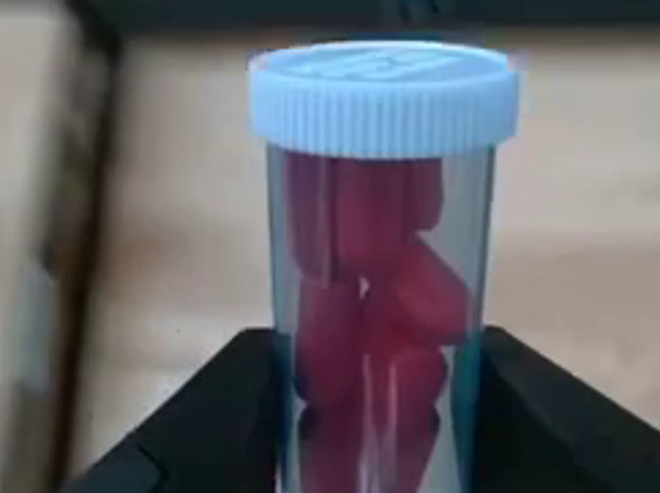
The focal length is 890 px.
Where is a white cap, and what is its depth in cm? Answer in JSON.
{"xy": [385, 99], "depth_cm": 7.4}
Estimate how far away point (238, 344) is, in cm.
10.1
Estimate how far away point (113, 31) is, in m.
0.309
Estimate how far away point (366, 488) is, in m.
0.088
